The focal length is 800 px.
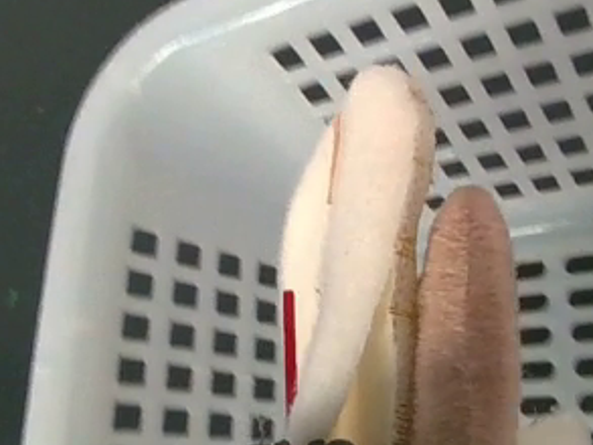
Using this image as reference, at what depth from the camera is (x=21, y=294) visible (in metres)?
0.344

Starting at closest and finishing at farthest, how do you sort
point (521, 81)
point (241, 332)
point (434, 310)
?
point (434, 310), point (521, 81), point (241, 332)

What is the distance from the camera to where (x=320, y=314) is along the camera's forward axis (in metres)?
0.104

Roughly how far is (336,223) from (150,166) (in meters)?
0.100

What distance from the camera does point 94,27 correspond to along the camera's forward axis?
0.372 meters

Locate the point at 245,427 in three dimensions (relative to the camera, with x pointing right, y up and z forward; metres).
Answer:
(-0.013, -0.053, 0.204)

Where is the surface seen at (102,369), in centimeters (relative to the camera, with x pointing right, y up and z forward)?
(-4.4, -3.3, 17.8)

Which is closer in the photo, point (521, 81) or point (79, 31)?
point (521, 81)

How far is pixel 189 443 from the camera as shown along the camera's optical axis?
0.191m

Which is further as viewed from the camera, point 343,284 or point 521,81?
point 521,81

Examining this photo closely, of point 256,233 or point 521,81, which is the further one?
point 256,233

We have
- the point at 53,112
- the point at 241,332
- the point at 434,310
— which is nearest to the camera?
the point at 434,310

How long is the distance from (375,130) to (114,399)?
102mm

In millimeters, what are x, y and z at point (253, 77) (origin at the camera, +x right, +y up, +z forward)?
(-10, 35, 192)

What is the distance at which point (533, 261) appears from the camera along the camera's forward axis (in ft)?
0.749

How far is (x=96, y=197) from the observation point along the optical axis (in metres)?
0.188

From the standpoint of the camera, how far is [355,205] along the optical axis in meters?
0.104

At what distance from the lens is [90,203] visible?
18.7 centimetres

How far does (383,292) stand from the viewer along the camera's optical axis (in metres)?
0.101

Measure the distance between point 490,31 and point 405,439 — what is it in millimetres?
107

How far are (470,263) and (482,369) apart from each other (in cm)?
1.3

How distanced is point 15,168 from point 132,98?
20.1cm

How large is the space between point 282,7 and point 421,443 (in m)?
0.111
